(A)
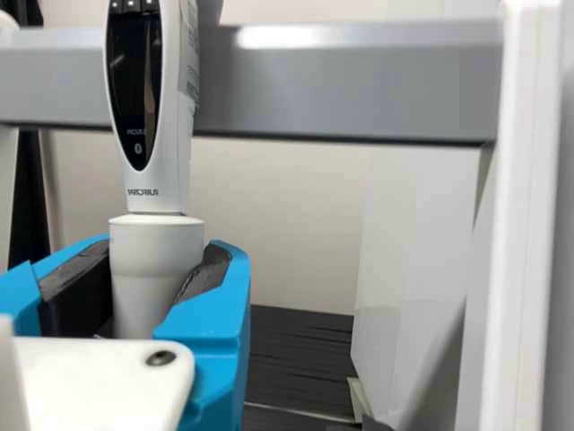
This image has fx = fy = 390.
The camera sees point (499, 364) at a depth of 14.0 cm.
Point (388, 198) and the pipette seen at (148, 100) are 30.5 cm apart.
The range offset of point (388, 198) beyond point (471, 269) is 21.7 cm.
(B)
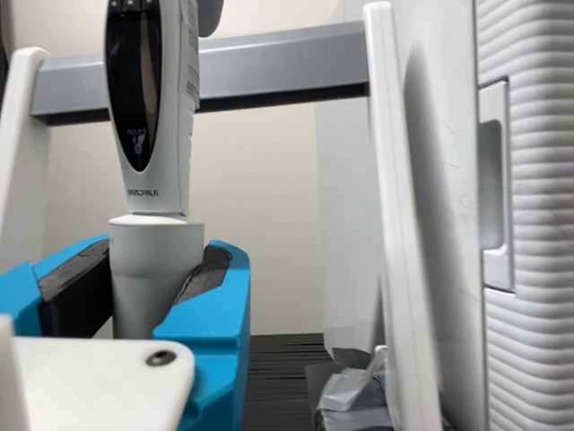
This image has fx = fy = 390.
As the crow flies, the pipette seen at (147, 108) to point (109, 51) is 1.7 cm.
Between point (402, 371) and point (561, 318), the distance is 8.0 cm.
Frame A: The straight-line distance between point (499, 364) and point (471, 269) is 3.8 cm.
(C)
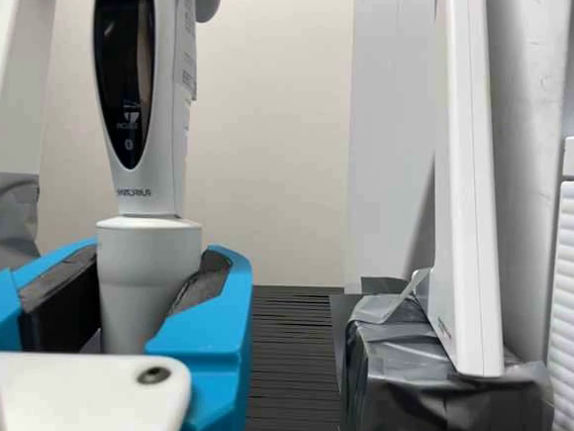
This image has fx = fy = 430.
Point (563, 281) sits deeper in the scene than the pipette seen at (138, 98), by 10.4 cm.
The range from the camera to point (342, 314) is 34.0 cm.
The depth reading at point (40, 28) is 28.5 cm.
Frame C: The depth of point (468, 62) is 21.6 cm.
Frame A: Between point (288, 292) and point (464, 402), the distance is 75.9 cm.
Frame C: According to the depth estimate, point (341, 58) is 89.6 cm from the camera.
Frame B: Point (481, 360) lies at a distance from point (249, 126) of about 80.4 cm.
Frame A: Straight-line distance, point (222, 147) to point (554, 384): 79.1 cm.
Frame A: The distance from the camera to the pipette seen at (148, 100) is 10.9 cm.
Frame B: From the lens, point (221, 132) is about 95.8 cm away.
